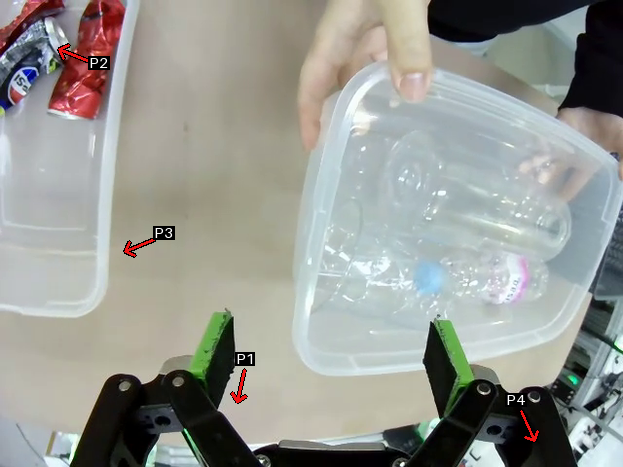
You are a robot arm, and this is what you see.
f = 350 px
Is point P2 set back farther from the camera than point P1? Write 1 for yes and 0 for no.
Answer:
0
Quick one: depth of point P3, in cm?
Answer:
about 34.1cm
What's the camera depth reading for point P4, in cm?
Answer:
about 7.0cm
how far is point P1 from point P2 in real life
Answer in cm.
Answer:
about 46.4cm
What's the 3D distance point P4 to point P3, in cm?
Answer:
about 37.7cm
